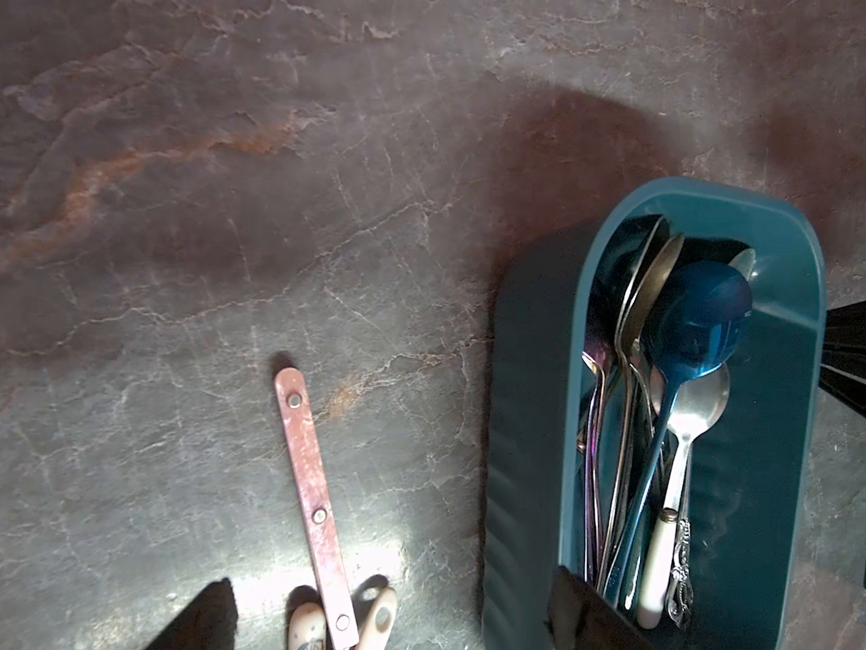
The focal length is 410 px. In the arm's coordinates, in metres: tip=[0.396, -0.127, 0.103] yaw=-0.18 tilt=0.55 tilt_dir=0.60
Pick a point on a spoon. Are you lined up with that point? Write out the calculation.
Spoon: pixel (699, 407)
Where the gripper would land: (317, 480)
Error right in the picture ≈ 0.193 m
Error up in the picture ≈ 0.018 m
Picture right, in the arm's axes = (cos(yaw), sin(yaw)) = (cos(-0.18), sin(-0.18)) = (0.984, -0.179)
Picture up, in the arm's axes = (-sin(yaw), cos(yaw)) = (0.179, 0.984)
Move = error right · picture right + error up · picture up = 0.193 · (0.984, -0.179) + 0.018 · (0.179, 0.984) = (0.193, -0.017) m
Target = tip + move = (0.396, -0.127) + (0.193, -0.017) = (0.589, -0.144) m
Distance to move = √(0.193² + (-0.017)²) = 0.194 m
Lined up (within 0.02 m)? 0.194 ≥ 0.02, so no
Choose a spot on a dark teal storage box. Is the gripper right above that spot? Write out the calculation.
Dark teal storage box: pixel (752, 453)
Where the gripper would land: (317, 480)
Error right in the picture ≈ 0.232 m
Error up in the picture ≈ -0.009 m (measured in the arm's xy plane; from this camera angle, the point appears above the landing spot)
Picture right, in the arm's axes = (cos(yaw), sin(yaw)) = (cos(-0.18), sin(-0.18)) = (0.984, -0.179)
Picture up, in the arm's axes = (-sin(yaw), cos(yaw)) = (0.179, 0.984)
Move = error right · picture right + error up · picture up = 0.232 · (0.984, -0.179) + (-0.009) · (0.179, 0.984) = (0.227, -0.050) m
Target = tip + move = (0.396, -0.127) + (0.227, -0.050) = (0.623, -0.177) m
Distance to move = √(0.227² + (-0.050)²) = 0.232 m
Lined up (within 0.02 m)? 0.232 ≥ 0.02, so no
